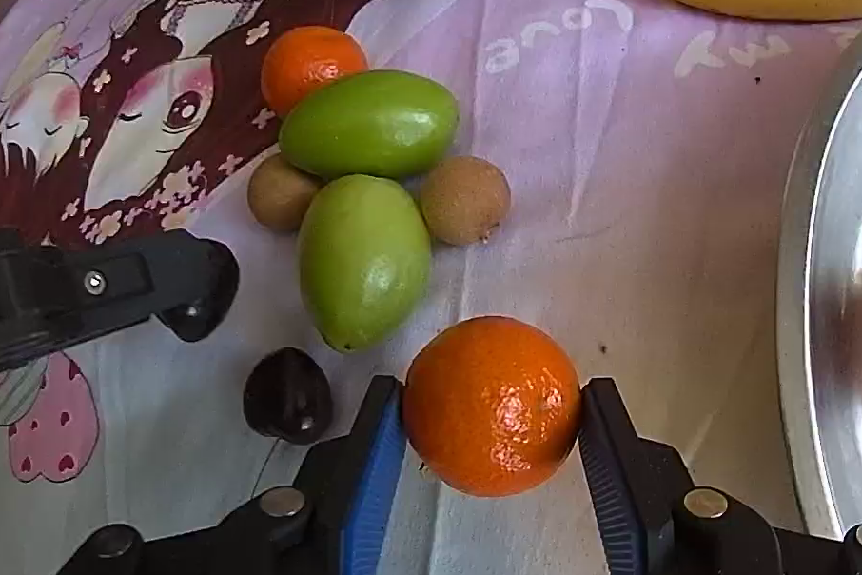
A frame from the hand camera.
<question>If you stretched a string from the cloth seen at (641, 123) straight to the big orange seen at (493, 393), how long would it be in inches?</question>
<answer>approximately 4.2 in</answer>
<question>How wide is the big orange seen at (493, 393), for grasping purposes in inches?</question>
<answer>approximately 1.4 in</answer>
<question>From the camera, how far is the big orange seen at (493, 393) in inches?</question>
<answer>approximately 4.2 in</answer>
